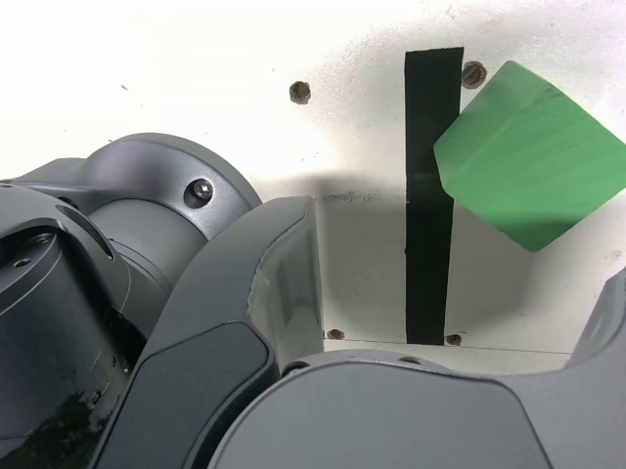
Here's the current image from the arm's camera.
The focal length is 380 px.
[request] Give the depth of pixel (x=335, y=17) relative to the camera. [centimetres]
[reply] 13.5 centimeters
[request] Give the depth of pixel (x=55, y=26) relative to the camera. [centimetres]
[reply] 15.5 centimeters
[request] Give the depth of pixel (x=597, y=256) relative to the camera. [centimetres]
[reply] 16.4 centimeters
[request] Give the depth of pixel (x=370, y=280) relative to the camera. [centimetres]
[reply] 19.5 centimeters
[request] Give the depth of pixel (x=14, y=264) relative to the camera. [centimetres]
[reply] 9.1 centimeters
